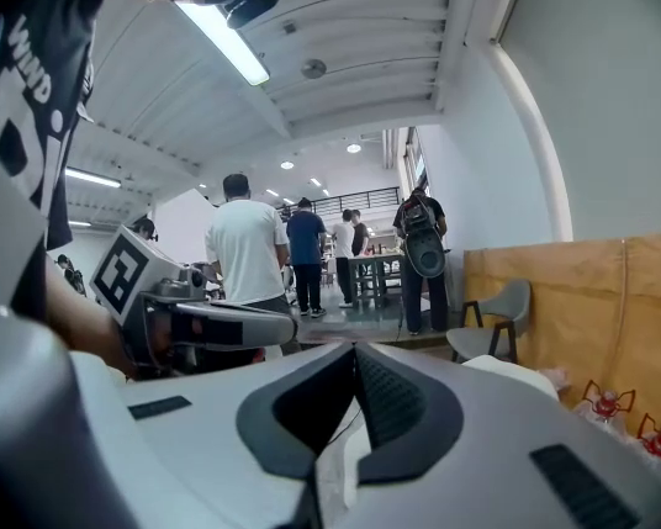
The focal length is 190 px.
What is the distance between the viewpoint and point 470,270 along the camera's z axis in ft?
5.185

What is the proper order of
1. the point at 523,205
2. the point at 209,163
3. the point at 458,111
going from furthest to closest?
the point at 209,163 > the point at 458,111 > the point at 523,205

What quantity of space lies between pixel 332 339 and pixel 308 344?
0.258m

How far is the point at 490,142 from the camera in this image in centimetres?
94.8

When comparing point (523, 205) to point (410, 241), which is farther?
point (410, 241)

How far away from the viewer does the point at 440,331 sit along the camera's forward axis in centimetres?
166.5

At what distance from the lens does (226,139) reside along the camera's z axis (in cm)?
221.6

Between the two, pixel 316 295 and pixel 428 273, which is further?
pixel 316 295

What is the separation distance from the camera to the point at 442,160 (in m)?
2.027

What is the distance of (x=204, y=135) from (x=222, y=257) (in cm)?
220.9

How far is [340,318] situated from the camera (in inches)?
97.06

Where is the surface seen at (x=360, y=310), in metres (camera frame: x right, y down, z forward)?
(0.436, 0.677, 2.680)

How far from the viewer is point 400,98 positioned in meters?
1.633

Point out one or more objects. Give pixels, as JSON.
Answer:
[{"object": "white armchair", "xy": [518, 376]}]

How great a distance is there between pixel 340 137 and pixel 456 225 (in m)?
1.873

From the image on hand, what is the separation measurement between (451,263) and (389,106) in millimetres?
2117

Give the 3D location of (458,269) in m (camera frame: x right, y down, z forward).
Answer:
(1.461, 0.077, 1.844)

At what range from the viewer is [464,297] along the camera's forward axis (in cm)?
173.8
